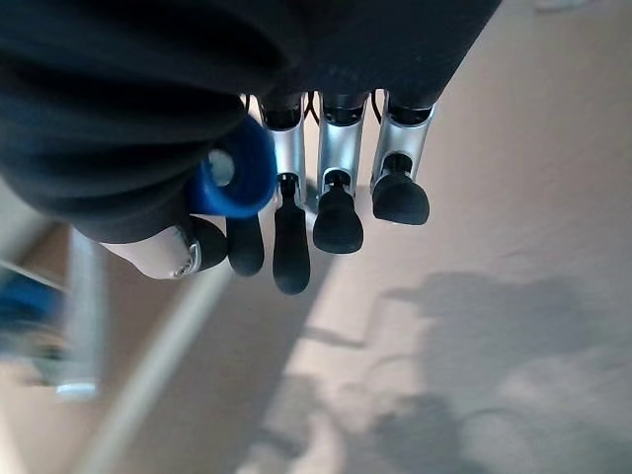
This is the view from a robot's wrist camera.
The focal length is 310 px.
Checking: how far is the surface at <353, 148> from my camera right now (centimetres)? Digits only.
13.9

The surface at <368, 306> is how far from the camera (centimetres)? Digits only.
45.7

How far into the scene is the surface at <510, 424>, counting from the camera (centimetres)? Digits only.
35.7

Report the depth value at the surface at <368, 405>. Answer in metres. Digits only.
0.407

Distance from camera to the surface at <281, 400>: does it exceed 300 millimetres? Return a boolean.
true

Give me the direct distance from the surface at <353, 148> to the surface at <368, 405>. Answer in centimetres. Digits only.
37.0

